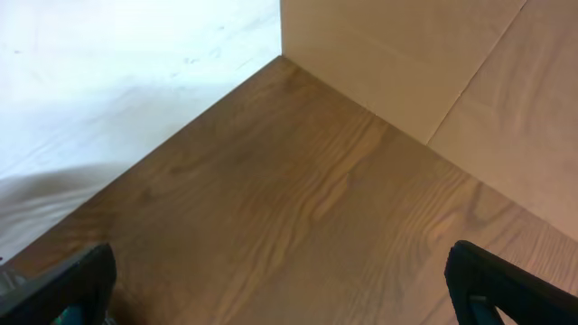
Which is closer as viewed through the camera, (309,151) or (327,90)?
(309,151)

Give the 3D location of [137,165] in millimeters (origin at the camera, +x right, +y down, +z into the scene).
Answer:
(-306, 9, 600)

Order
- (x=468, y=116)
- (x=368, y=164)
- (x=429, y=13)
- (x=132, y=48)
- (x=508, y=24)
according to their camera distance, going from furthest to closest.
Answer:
(x=368, y=164) → (x=468, y=116) → (x=132, y=48) → (x=429, y=13) → (x=508, y=24)

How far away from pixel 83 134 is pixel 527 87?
673 mm

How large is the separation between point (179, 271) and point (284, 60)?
532mm

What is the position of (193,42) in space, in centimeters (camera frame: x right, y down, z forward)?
(-16.9, -21.6, 53.3)

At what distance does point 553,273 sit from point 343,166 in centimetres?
38.5

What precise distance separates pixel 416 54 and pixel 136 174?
567 millimetres

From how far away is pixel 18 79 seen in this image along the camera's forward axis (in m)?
0.37

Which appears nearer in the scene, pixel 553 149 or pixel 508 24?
pixel 508 24

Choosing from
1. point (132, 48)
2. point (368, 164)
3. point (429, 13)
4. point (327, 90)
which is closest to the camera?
point (429, 13)

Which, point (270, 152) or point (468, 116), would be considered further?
point (270, 152)

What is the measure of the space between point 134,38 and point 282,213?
376 mm

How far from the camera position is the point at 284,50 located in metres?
0.72

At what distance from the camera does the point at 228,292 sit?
47.7cm

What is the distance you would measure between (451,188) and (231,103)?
49.3cm

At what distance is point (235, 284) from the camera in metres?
0.48

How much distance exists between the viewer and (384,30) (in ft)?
1.61

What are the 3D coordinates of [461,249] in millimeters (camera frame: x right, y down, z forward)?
(54, 27, 90)

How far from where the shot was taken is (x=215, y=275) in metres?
0.49

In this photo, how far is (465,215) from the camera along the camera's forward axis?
1.738ft

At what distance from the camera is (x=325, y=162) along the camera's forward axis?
1.938 ft

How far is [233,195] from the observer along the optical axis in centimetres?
56.2
